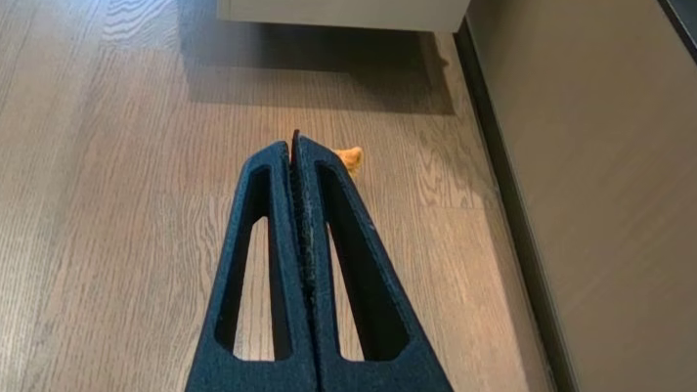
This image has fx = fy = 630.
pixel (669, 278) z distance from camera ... 65.5 centimeters.
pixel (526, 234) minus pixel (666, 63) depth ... 24.4 centimeters.
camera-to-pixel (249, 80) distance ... 104.2 centimeters.
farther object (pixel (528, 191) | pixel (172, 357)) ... Pixel (528, 191).
